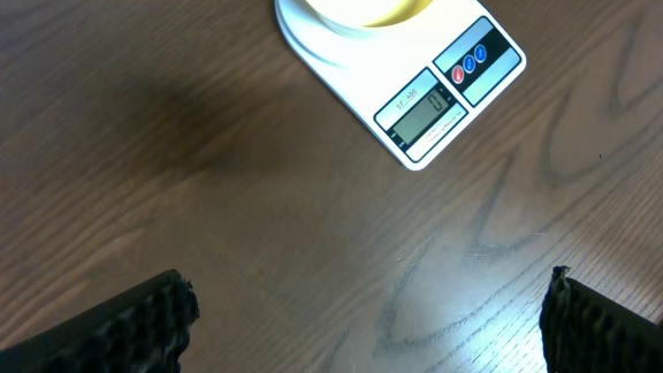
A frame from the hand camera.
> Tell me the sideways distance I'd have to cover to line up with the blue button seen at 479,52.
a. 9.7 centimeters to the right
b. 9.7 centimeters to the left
a
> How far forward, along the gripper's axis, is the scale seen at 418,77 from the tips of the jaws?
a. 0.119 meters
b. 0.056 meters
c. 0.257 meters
c
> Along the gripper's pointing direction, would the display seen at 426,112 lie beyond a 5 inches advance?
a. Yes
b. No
a
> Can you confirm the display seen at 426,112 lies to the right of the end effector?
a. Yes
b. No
a
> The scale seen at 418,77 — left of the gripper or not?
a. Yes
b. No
b
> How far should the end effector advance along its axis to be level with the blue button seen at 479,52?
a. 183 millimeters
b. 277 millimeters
b
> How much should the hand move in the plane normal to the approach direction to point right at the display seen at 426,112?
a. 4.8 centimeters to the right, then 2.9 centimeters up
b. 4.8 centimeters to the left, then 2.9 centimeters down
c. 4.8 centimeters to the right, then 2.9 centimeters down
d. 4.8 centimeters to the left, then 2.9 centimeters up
c
